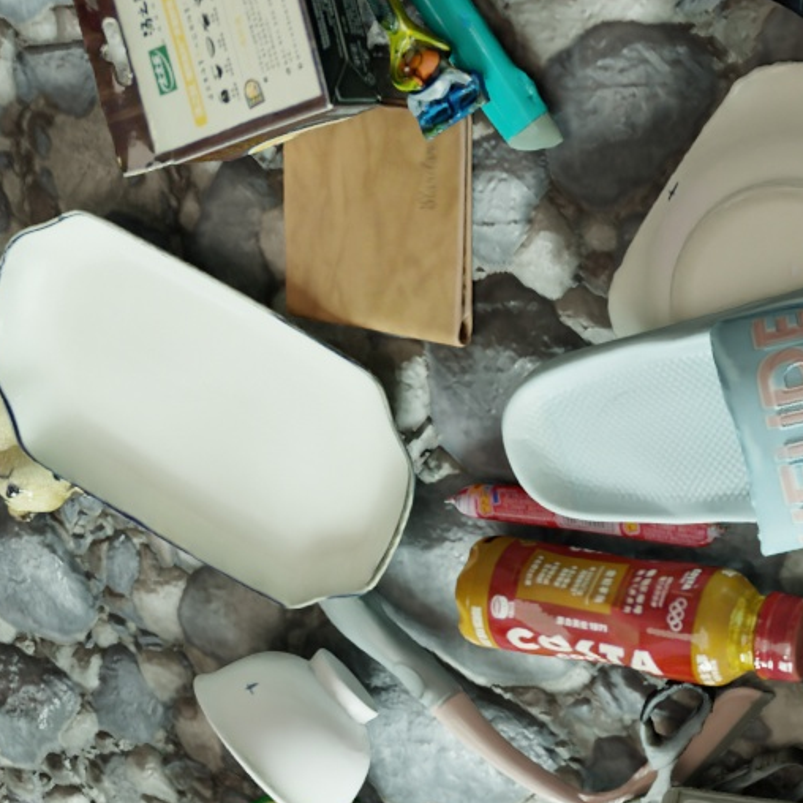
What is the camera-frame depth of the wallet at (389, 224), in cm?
70.7
